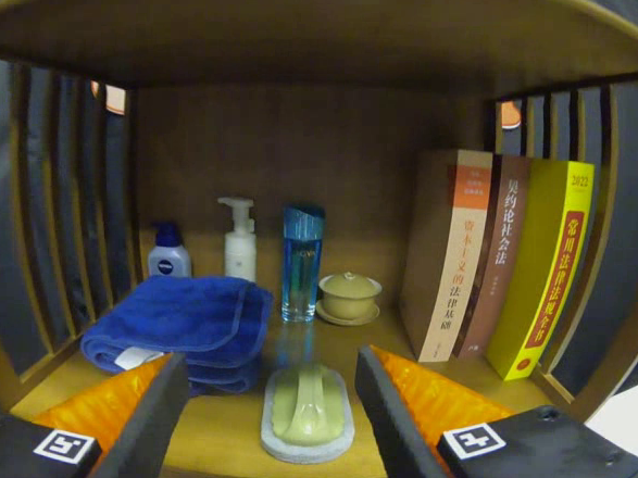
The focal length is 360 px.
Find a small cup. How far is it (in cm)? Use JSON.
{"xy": [351, 289], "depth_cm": 48.1}
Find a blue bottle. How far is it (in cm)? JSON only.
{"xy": [303, 216], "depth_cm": 46.9}
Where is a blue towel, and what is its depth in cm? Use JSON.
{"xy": [197, 316], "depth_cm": 37.0}
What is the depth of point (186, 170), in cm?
54.9
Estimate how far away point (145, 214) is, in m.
0.571
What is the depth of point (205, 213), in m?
0.561
